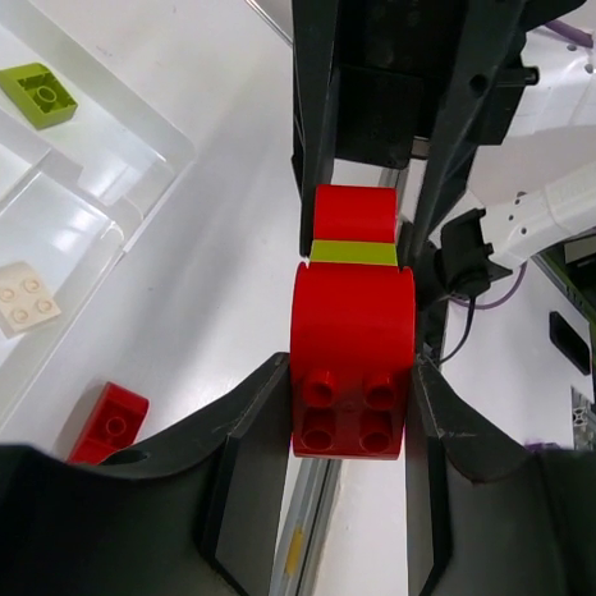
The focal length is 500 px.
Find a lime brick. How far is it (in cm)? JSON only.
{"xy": [36, 94], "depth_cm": 38.2}
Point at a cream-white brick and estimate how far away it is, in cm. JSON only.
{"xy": [14, 294], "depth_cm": 33.2}
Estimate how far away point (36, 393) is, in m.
0.340
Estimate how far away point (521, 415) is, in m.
0.784
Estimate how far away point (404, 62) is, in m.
0.222
